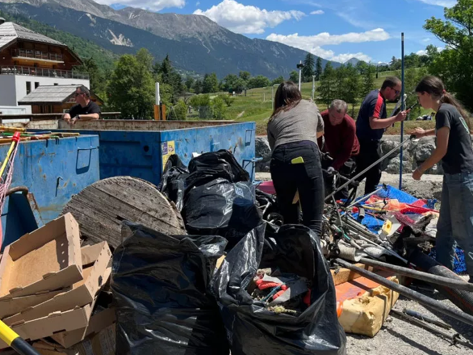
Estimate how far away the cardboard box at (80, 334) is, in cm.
274.2
